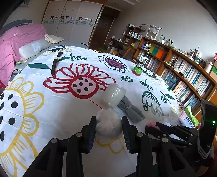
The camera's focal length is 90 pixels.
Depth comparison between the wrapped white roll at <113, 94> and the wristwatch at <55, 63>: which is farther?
the wristwatch
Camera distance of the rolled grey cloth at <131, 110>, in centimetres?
around 17.2 cm
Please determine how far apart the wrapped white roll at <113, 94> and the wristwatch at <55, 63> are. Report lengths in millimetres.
around 203 mm
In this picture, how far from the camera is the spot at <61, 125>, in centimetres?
around 11.7 cm
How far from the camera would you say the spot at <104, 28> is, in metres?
around 4.186 m
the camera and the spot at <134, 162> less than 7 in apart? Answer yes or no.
yes
